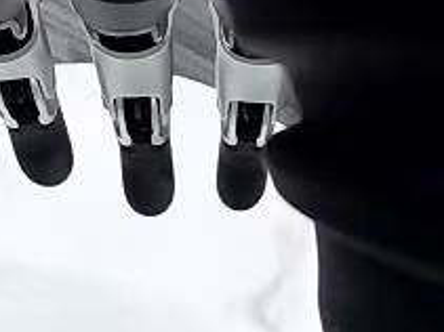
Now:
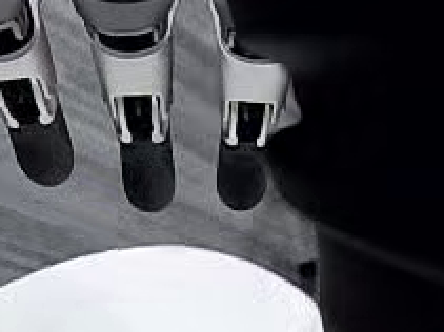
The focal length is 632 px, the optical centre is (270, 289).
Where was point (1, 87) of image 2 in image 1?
on the gripper
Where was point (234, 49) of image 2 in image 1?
on the gripper
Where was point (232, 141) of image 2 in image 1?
on the gripper
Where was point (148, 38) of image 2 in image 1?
on the gripper
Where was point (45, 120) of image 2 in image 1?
on the gripper
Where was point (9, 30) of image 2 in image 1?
on the gripper
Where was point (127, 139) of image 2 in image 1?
on the gripper
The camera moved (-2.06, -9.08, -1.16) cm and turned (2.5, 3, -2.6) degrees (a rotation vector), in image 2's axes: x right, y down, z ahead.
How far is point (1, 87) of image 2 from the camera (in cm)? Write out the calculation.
In image 1: it moves with the camera, so can't triangulate
Depth: about 14.6 cm
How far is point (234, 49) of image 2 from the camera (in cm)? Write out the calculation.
In image 1: it moves with the camera, so can't triangulate
Depth: about 13.8 cm
